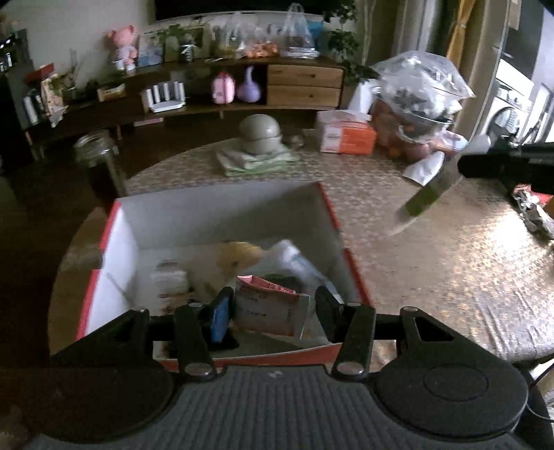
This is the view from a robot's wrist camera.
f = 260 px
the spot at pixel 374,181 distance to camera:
52.9cm
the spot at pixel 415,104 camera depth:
47.8cm
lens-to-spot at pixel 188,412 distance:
4.2cm
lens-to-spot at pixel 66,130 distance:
138.6cm
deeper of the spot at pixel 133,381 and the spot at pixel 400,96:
the spot at pixel 400,96
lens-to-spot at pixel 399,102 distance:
50.2cm
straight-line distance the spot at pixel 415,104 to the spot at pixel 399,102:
4.1cm
